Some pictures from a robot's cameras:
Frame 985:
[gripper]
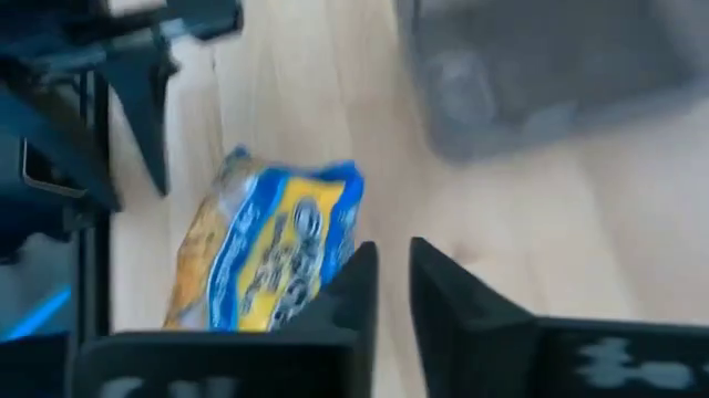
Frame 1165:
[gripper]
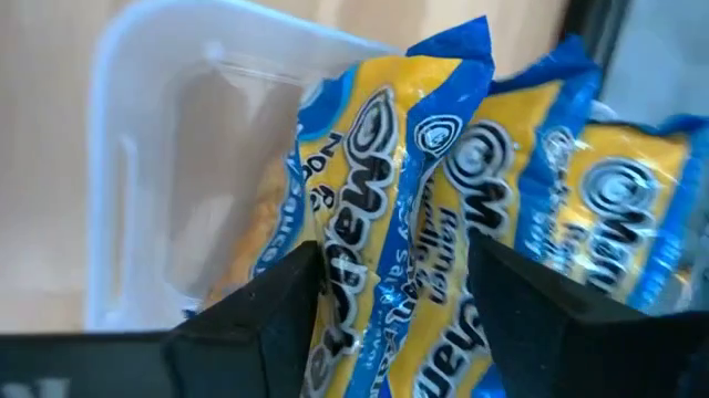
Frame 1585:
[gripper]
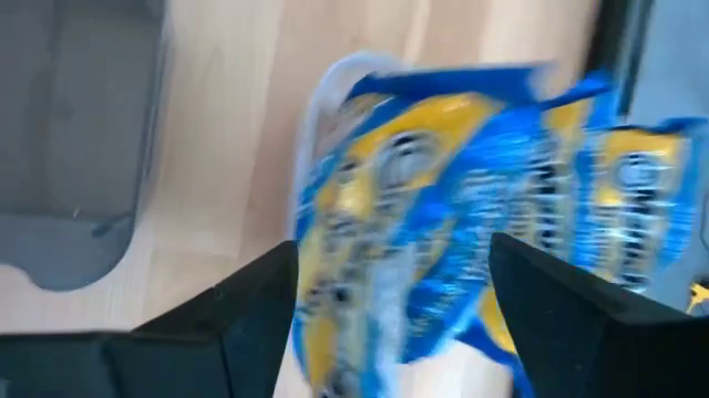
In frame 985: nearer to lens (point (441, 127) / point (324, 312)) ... Point (324, 312).
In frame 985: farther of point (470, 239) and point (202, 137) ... Point (202, 137).
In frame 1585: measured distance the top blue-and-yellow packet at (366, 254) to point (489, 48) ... 203mm.
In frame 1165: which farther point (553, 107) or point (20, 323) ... Point (20, 323).
